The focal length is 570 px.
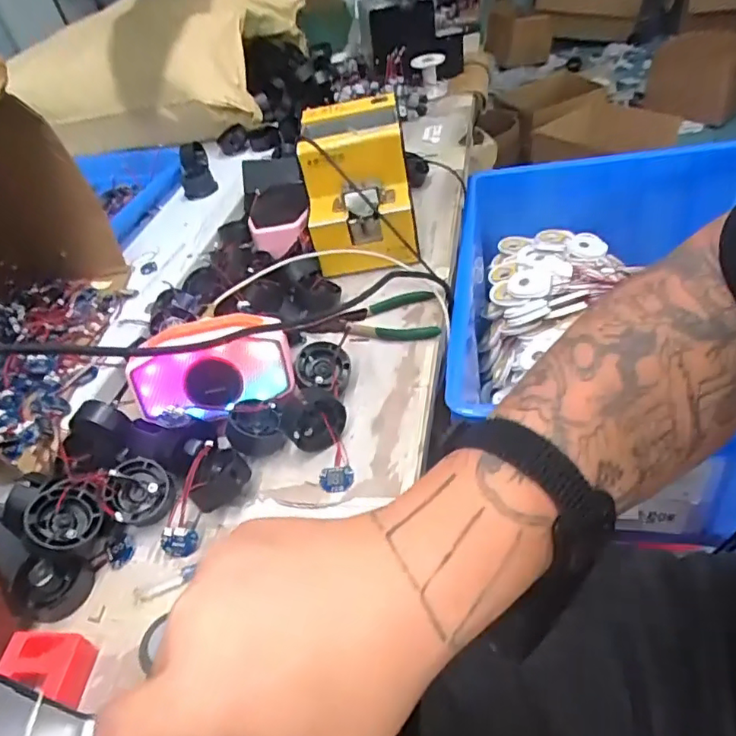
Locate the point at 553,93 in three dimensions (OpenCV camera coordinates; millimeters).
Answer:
(721, -1066, 2196)

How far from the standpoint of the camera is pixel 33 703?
0.237 metres

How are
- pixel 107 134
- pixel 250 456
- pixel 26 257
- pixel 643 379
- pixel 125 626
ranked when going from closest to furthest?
pixel 643 379 < pixel 125 626 < pixel 250 456 < pixel 26 257 < pixel 107 134

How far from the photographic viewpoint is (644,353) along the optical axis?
25.9cm

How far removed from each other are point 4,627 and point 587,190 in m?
0.868

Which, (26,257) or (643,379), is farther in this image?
(26,257)

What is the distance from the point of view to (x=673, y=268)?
28.5cm

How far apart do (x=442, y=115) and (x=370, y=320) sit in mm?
559

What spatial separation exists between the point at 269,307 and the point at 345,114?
278 mm

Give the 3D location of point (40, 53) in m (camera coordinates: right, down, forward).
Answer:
(-0.598, -0.574, 1.034)

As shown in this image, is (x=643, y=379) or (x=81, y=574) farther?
(x=81, y=574)

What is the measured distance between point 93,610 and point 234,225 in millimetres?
519

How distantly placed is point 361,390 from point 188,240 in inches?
15.18

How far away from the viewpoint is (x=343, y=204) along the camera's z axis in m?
0.664

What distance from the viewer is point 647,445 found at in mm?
247

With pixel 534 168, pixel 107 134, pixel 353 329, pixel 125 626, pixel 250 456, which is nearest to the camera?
pixel 125 626

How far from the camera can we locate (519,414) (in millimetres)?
250

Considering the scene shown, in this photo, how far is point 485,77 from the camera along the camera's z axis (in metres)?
1.186

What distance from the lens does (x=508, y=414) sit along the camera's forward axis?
0.254 m

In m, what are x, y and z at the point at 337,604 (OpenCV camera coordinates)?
(-0.011, 0.084, 0.200)

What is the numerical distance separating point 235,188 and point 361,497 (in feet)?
1.899

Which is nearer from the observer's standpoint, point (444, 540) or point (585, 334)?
point (444, 540)

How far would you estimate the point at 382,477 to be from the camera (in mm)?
480
